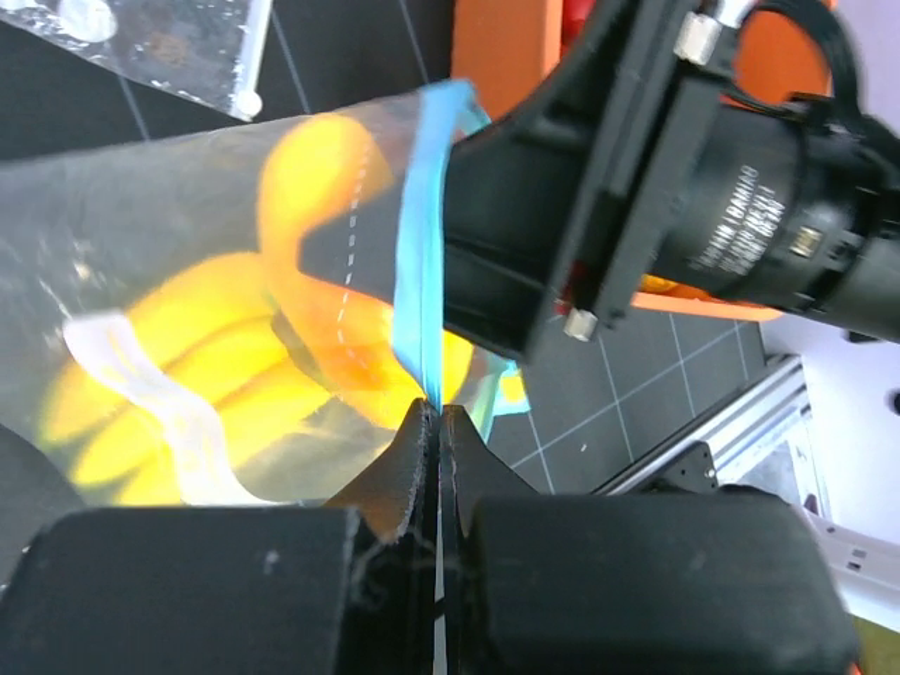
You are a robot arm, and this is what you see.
Quick sanity check: is the white label at <101, 341> closer than 130 mm to the end effector tips? (yes/no)

no

